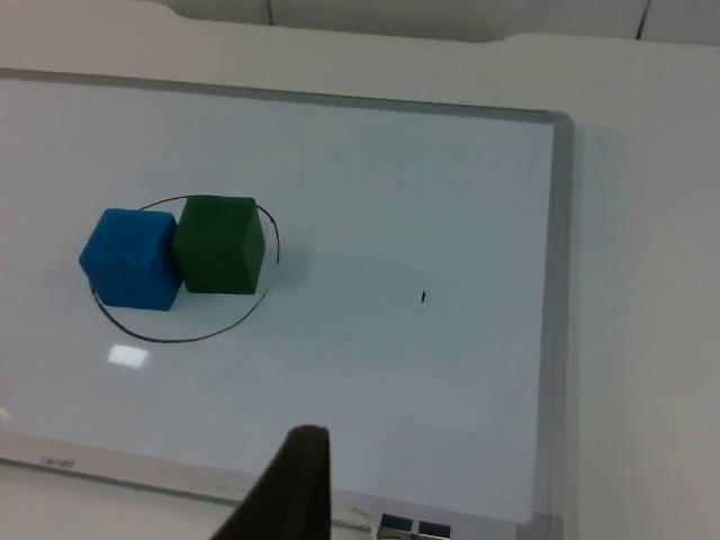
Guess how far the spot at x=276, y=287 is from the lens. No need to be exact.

About 49 cm.

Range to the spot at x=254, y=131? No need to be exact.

Somewhere near 62 cm.

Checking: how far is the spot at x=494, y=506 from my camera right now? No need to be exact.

Roughly 38 cm from the viewpoint.

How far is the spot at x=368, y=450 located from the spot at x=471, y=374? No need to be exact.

Looks like 8 cm.

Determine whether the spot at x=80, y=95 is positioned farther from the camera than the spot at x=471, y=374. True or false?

true

